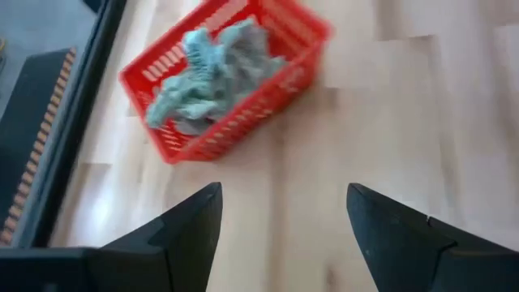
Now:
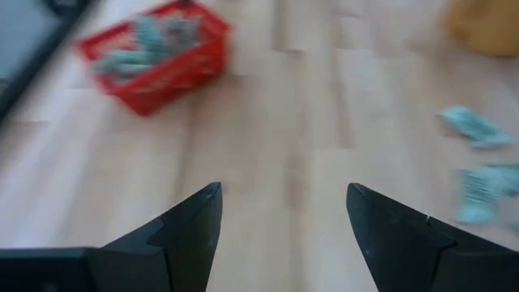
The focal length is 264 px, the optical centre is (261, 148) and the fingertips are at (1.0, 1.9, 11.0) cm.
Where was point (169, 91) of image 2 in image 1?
[245, 128]
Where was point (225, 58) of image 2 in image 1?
[317, 68]
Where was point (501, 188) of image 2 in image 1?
out of view
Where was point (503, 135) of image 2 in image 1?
out of view
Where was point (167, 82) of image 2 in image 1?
[241, 120]
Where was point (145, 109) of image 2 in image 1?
[216, 154]
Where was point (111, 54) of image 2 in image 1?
[163, 90]
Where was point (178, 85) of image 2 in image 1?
[254, 118]
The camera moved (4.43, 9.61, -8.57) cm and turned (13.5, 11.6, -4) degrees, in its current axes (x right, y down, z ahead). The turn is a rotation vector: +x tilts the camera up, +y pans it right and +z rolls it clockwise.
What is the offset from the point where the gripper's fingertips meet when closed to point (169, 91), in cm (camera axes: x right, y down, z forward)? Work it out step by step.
In image 1: (245, 128)
Lens distortion: small
Without the rotation = (245, 128) rotated by (-13.5, -11.6, 4) degrees = (189, 188)
Disparity in y = 188 - 91 = 97 px
Pixels from centre = 188 - 148 = 40 px
Depth = (focal length · move down - pixels from centre · move ahead) / disparity = (264 · 9.61 - 40 · (-8.57)) / 97 = (2537.04 - (-342.8)) / 97 = 2879.84 / 97 = 29.7 cm
Right of the camera = (x - centre x) · depth / focal length = (169 - 261) · 29.7 / 264 = -10.3 cm
Down from the camera = (y - centre y) · depth / focal length = (91 - 148) · 29.7 / 264 = -6.4 cm
From the fingertips = (right, down, depth) - fingertips = (-10.3, -6.4, 29.7) - (1.0, 1.9, 11.0) = (-11.3, -8.3, 18.7) cm
Between the fingers? no
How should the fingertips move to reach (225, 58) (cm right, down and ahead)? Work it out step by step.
In image 1: (317, 68)
Lens distortion: small
Without the rotation = (317, 68) rotated by (-13.5, -11.6, 4) degrees = (264, 136)
Disparity in y = 136 - 58 = 78 px
Pixels from centre = 136 - 148 = -12 px
Depth = (focal length · move down - pixels from centre · move ahead) / disparity = (264 · 9.61 - (-12) · (-8.57)) / 78 = (2537.04 - 102.84) / 78 = 2434.2 / 78 = 31.2 cm
Right of the camera = (x - centre x) · depth / focal length = (225 - 261) · 31.2 / 264 = -4.3 cm
Down from the camera = (y - centre y) · depth / focal length = (58 - 148) · 31.2 / 264 = -10.6 cm
From the fingertips = (right, down, depth) - fingertips = (-4.3, -10.6, 31.2) - (1.0, 1.9, 11.0) = (-5.3, -12.5, 20.2) cm
Between the fingers? no
